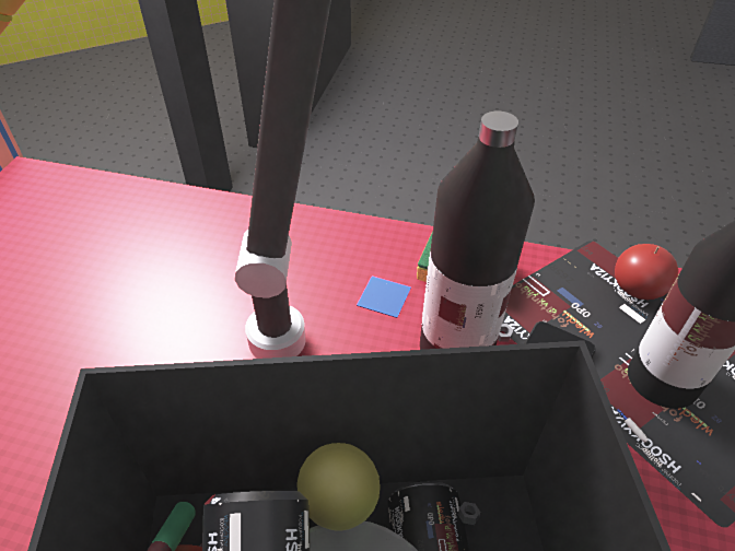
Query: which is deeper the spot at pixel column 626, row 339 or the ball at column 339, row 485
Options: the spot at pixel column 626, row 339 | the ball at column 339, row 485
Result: the spot at pixel column 626, row 339
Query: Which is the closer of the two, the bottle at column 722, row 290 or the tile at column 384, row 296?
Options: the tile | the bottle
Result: the bottle
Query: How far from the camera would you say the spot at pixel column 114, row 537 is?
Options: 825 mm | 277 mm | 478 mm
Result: 478 mm
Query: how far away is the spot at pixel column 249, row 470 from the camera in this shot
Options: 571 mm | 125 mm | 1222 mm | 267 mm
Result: 571 mm
